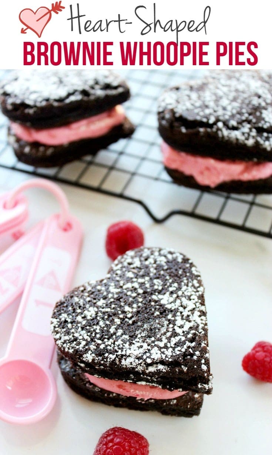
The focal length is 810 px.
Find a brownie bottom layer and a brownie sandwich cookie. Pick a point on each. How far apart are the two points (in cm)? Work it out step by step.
Brownie bottom layer: pixel (132, 403), depth ≈ 35.6 cm
Brownie sandwich cookie: pixel (138, 334), depth ≈ 34.4 cm
Gap across the image ≈ 3.2 cm
Depth gap = 35.6 − 34.4 = 1.2 cm
Total distance = √(gap across the image² + depth gap²) = √(3.2² + 1.2²) = 3.4 cm
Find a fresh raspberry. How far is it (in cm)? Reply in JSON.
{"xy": [122, 238], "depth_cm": 41.0}
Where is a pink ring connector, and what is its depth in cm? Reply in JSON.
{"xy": [46, 187], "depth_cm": 41.0}
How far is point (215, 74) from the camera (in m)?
0.441
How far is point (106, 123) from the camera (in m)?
0.449
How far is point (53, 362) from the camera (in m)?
0.370
